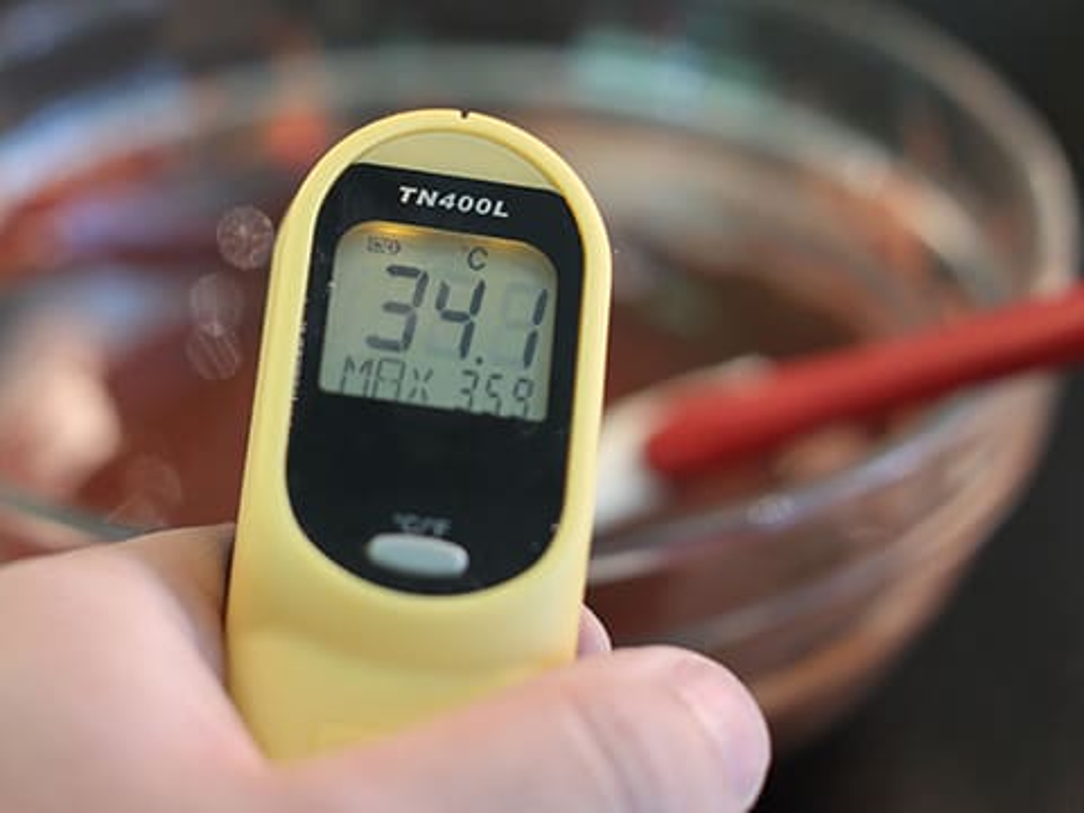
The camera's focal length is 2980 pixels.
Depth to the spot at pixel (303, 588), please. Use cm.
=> 34.1
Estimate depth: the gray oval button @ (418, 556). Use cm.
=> 34.3
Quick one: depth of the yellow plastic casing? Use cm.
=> 34.1
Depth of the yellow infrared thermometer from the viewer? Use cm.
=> 35.2
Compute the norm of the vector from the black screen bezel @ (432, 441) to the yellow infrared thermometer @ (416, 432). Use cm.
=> 0.2
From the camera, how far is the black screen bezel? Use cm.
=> 35.1
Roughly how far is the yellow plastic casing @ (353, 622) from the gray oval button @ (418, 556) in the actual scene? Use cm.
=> 1.1
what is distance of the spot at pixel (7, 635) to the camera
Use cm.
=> 33.0
